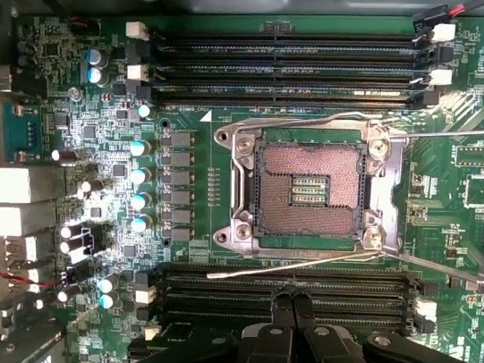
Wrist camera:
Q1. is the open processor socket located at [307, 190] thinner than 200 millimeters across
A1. Yes.

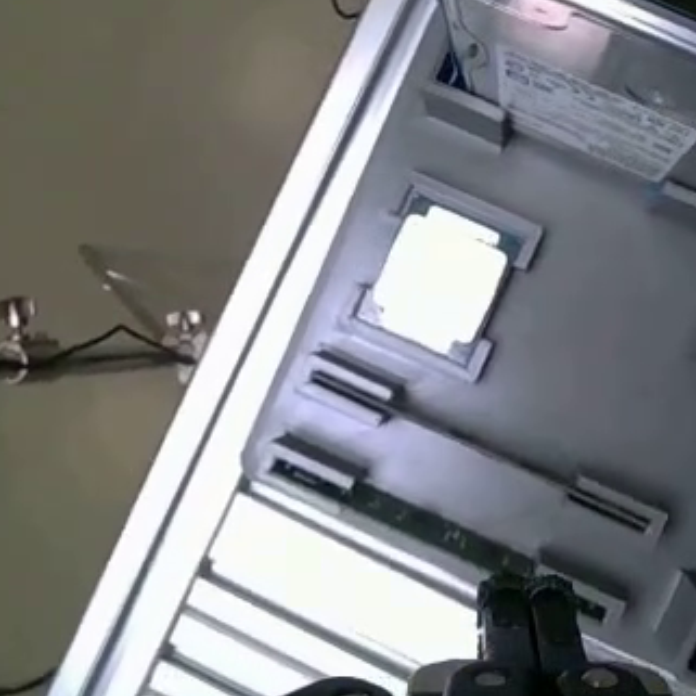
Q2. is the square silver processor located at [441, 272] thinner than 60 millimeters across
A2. Yes.

